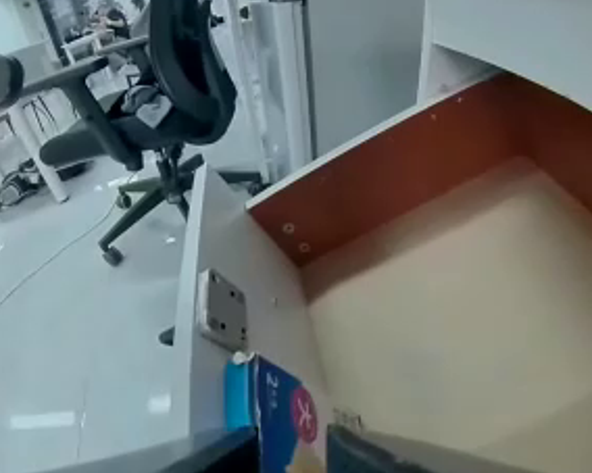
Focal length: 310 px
Find the distance between pixel (44, 55) and the camera. Report lengths in m. A rough figure will do.
3.35 meters

Measure how far pixel (492, 305) and pixel (51, 69) are from each other. Report lengths in m. A rough figure will do.
5.28 meters

Looking at this photo, what's the depth of pixel (492, 305) in m? A rough figure will do.
0.22 meters

Does pixel (267, 7) appear deeper in the image than pixel (497, 69)?
Yes

